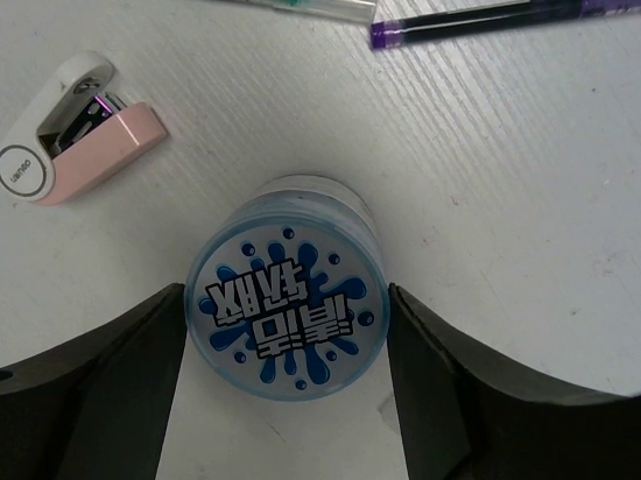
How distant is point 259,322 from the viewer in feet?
0.460

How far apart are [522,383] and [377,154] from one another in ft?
0.448

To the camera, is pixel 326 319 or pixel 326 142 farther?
pixel 326 142

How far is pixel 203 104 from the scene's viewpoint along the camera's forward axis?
19.3 cm

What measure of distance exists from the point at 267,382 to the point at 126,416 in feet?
0.188

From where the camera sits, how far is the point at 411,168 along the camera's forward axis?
0.643 ft

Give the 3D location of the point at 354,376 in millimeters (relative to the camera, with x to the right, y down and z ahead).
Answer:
(11, 43, 144)

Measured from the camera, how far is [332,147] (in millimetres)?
195

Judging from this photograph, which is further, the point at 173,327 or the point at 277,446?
the point at 277,446

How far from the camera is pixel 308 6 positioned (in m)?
0.176

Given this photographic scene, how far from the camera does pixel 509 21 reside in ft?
0.567

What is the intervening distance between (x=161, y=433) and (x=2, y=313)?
0.167 meters

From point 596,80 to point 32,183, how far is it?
0.750 feet

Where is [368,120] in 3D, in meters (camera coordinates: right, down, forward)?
(0.020, -0.050, 0.191)

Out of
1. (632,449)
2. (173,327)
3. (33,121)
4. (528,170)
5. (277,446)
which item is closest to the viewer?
(632,449)

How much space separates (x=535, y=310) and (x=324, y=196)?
121 mm

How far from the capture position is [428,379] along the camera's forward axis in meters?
0.096

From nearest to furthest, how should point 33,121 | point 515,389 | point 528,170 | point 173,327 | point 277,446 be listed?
point 515,389 → point 173,327 → point 33,121 → point 528,170 → point 277,446

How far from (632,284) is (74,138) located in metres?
0.248

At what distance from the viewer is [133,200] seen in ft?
0.680

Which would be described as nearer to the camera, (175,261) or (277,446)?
(175,261)

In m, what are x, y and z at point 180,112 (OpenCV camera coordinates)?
(-0.060, -0.055, 0.194)

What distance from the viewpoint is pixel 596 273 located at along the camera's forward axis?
0.205 metres
